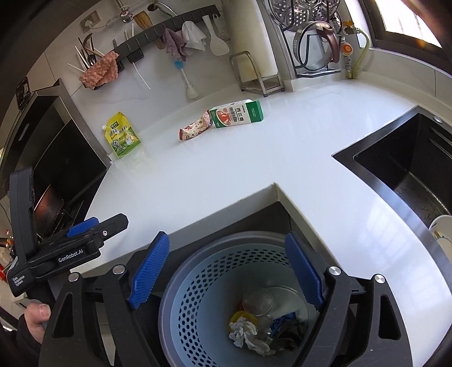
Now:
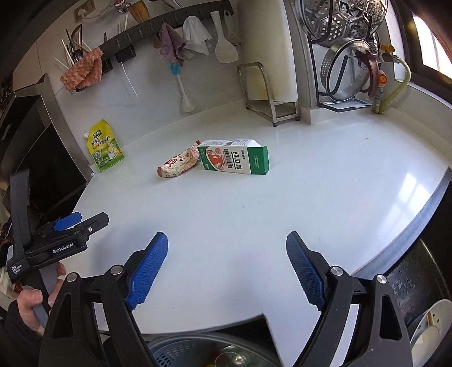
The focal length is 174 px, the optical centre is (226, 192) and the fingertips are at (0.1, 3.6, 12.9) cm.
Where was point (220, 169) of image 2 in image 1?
[228, 124]
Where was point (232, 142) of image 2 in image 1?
[234, 103]
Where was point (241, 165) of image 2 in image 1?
[243, 117]
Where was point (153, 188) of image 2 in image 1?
[175, 150]
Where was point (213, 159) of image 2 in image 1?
[222, 117]
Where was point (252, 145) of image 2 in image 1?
[249, 101]
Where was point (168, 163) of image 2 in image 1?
[186, 128]
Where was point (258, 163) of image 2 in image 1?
[255, 113]
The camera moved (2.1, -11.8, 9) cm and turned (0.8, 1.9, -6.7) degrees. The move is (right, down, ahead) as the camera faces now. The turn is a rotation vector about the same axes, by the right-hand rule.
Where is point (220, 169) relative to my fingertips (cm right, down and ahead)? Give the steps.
Match in image 1: (228, 124)
Lens distortion: too large to triangulate
Estimated depth ≈ 31.6 cm
Right of the camera = (x - centre x) · depth / focal length = (220 - 226) · 31.6 / 174 = -1.1 cm
Down from the camera = (y - centre y) · depth / focal length = (169 - 192) · 31.6 / 174 = -4.2 cm
From the fingertips = (right, down, depth) - fingertips = (-1.1, -4.2, 31.6) - (0.1, 3.6, 12.9) = (-1.2, -7.8, 18.7) cm
Between the fingers? no
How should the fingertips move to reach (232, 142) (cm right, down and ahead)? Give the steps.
Match in image 1: (234, 103)
Lens distortion: too large to triangulate
Estimated depth ≈ 28.1 cm
Right of the camera ≈ 0.9 cm
Down from the camera ≈ -8.4 cm
From the fingertips = (right, down, depth) - fingertips = (0.9, -8.4, 28.1) - (0.1, 3.6, 12.9) = (0.8, -12.0, 15.2) cm
Between the fingers? no
